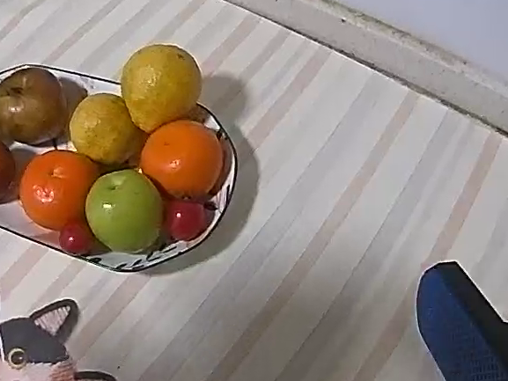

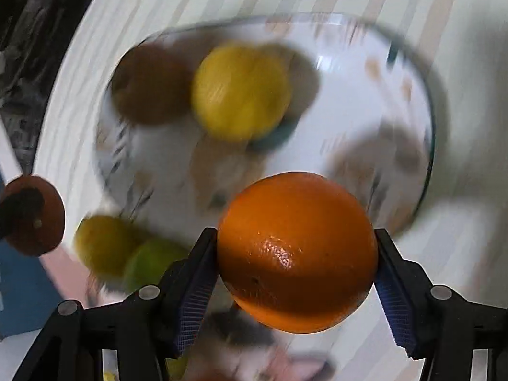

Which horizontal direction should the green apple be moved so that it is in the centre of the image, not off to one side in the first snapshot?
Right.
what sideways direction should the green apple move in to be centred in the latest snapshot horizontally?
Right.
